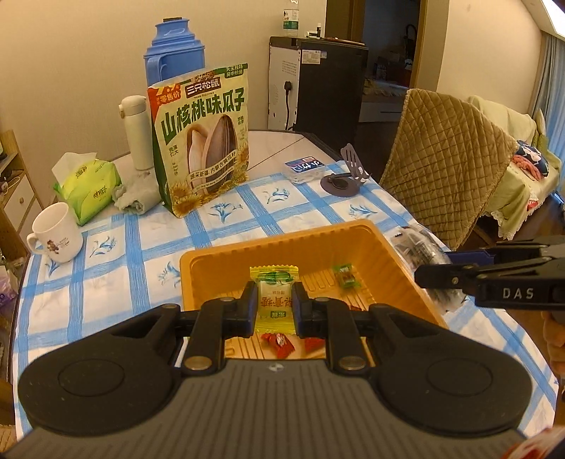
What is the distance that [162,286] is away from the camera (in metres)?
0.351

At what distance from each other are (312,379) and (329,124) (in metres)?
1.025

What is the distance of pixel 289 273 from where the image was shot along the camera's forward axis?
14.4 cm

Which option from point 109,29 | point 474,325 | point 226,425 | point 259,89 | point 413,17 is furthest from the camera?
point 413,17

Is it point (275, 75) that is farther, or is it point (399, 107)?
point (399, 107)

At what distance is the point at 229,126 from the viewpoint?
0.445 m

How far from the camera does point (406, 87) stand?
3417mm

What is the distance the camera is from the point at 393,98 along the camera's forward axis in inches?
119.76

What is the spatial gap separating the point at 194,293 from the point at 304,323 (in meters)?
0.216

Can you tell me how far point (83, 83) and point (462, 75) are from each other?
2.332 m

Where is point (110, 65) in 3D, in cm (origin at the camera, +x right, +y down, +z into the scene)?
(-65.5, -62.6, 75.3)

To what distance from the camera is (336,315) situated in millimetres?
88

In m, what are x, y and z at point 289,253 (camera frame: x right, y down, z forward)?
(0.018, 0.041, 0.353)

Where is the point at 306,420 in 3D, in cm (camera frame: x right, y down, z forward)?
(0.6, 4.0, 4.2)

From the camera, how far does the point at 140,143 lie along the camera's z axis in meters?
0.547

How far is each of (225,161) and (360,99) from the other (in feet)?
2.433

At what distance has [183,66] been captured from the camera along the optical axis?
0.408 metres

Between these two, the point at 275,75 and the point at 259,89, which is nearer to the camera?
the point at 275,75

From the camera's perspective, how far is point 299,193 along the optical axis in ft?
1.760

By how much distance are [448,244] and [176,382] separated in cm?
95.3

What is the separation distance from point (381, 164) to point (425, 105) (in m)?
1.762

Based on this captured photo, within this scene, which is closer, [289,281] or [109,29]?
[289,281]

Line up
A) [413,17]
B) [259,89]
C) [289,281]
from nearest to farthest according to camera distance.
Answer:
1. [289,281]
2. [259,89]
3. [413,17]
